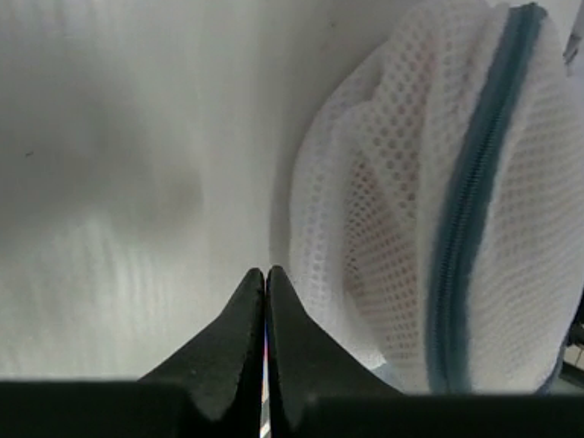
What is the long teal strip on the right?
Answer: It is a zipper.
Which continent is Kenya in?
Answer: Africa
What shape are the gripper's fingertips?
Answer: They taper to a point where they meet.
Is the distance from the camera to pixel x=85, y=199 greater than the distance to the laundry bag at x=441, y=204?
Answer: no
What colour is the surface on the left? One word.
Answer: White
Now find how far the laundry bag at x=441, y=204 is from pixel x=151, y=300. Tell me briefly.
Answer: Close to 8.5 cm.
